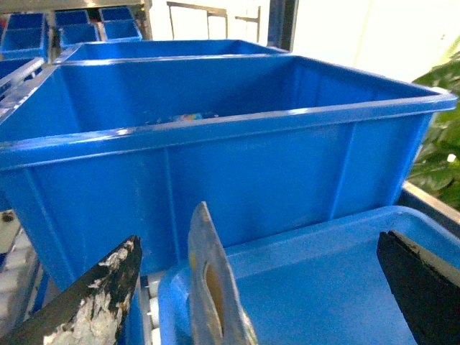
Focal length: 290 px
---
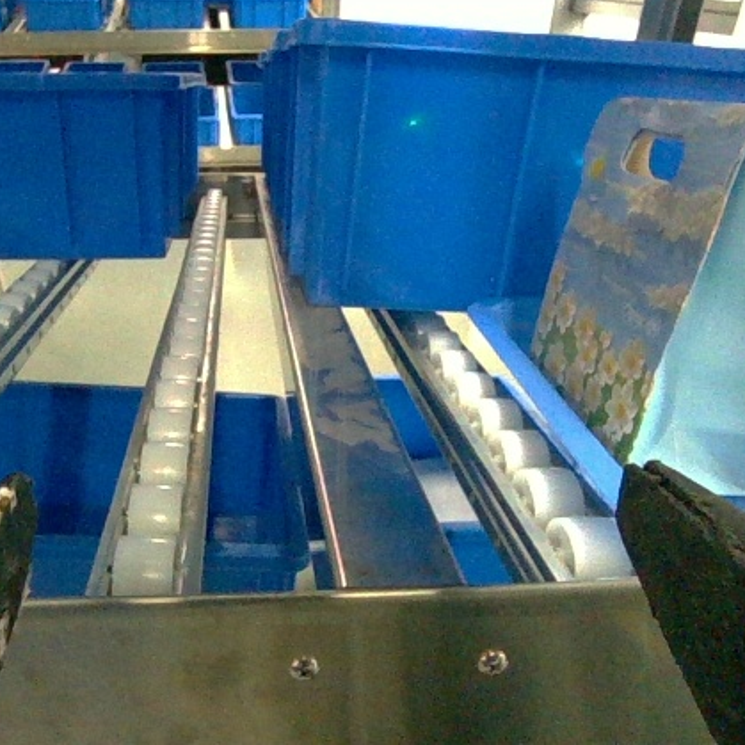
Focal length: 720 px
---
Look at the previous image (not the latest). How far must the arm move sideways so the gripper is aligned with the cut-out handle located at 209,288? left: 0.025 m
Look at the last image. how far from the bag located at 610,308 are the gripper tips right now 0.257 m
